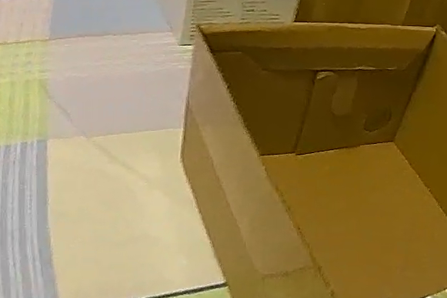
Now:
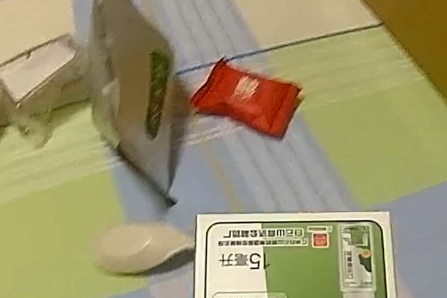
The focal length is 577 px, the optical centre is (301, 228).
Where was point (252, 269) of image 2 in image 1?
out of view
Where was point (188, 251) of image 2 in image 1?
out of view
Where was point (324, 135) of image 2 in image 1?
out of view
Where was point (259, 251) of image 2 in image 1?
out of view
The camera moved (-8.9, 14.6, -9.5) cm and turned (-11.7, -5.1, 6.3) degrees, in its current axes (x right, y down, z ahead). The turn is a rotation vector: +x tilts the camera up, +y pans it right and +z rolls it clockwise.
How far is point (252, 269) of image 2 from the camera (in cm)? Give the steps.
Match in image 1: out of view, so can't triangulate
Estimated depth ≈ 15.3 cm
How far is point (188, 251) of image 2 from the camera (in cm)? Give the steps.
Match in image 1: out of view, so can't triangulate
Estimated depth ≈ 35.4 cm
